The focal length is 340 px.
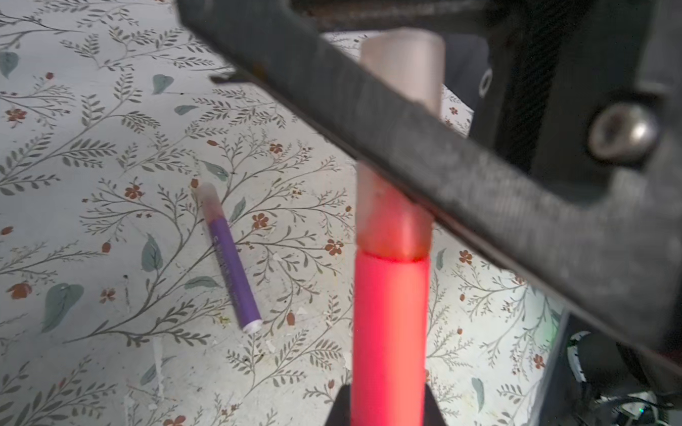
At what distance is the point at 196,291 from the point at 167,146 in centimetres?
14.2

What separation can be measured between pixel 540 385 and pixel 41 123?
20.73 inches

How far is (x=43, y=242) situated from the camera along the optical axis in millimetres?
282

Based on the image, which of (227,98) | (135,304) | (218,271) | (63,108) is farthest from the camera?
(227,98)

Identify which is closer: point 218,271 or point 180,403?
point 180,403

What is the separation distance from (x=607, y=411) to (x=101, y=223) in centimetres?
51.1

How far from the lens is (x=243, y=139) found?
0.384 meters

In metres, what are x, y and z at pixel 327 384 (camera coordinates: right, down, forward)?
(-0.009, 0.132, 0.285)

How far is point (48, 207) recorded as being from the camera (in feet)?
0.968

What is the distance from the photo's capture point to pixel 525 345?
0.357 meters

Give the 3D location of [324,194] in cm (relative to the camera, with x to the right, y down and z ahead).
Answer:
(-1.5, -1.9, 37.9)

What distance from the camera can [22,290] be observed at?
0.864 feet

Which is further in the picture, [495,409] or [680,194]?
[495,409]

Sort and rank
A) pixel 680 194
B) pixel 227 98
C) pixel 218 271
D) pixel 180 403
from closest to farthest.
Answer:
pixel 680 194 < pixel 180 403 < pixel 218 271 < pixel 227 98

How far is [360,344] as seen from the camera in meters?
0.061

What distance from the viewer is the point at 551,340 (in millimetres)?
370

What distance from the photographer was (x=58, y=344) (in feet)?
0.831

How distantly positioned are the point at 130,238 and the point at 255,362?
13.9 cm

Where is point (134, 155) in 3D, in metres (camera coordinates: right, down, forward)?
(-0.186, -0.050, 0.338)

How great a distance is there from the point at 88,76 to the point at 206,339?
0.895 feet

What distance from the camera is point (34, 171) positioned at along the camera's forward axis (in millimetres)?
306

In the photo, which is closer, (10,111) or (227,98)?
(10,111)

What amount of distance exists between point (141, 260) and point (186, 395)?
0.345ft
